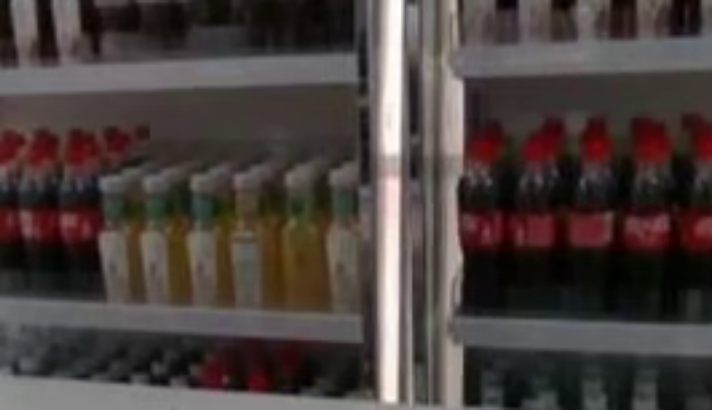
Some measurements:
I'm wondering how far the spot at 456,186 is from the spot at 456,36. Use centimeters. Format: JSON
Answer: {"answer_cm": 19.7}
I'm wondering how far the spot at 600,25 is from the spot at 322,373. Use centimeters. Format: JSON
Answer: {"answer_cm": 67.5}
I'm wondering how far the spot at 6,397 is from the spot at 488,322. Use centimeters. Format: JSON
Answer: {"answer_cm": 63.7}
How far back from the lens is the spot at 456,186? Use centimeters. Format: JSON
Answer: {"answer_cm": 119.7}
